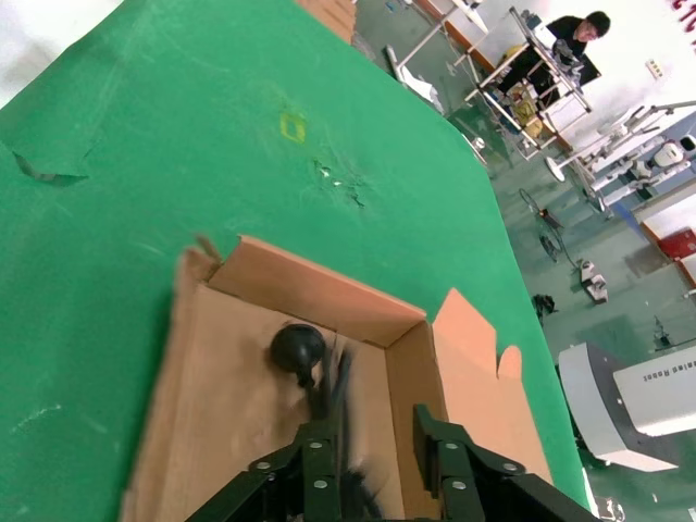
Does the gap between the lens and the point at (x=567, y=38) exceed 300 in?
nope

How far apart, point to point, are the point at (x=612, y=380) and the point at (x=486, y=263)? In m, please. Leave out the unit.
1.912

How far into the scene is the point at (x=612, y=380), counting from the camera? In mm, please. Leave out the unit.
2074

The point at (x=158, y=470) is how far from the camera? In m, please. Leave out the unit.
0.206

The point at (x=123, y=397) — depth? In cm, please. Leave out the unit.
22.9

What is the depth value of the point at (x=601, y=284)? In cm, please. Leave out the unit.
362.8

